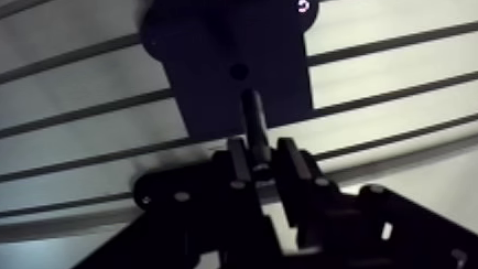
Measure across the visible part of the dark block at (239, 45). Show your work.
Real size ≈ 7.5 cm
Endpoints: (161, 63), (305, 31)
Size in pixels = √((305 - 161)² + (63 - 31)²) = 148 px
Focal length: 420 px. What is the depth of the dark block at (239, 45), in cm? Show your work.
Depth = focal length × real size / size in pixels = 420 × 7.5 / 148 = 21.3 cm
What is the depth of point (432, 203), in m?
0.382
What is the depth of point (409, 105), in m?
0.319
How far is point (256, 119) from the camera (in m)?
0.187
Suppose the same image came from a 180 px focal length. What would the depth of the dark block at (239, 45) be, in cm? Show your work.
Depth = focal length × real size / size in pixels = 180 × 7.5 / 148 = 9.1 cm
